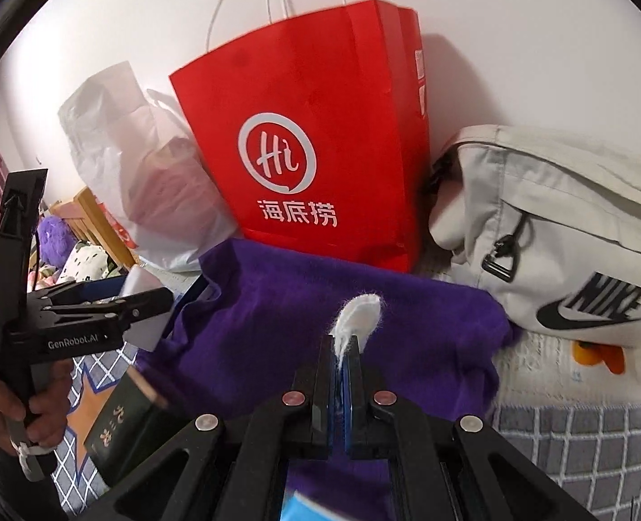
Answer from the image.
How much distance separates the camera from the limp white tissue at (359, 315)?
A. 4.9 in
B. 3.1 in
A. 4.9 in
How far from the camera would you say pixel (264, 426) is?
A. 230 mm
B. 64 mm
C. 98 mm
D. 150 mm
B. 64 mm
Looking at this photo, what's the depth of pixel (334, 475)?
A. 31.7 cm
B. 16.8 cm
B. 16.8 cm
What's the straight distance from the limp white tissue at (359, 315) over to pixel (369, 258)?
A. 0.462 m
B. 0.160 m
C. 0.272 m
B. 0.160 m
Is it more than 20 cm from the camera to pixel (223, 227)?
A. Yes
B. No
A. Yes
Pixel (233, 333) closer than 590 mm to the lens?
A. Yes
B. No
A. Yes
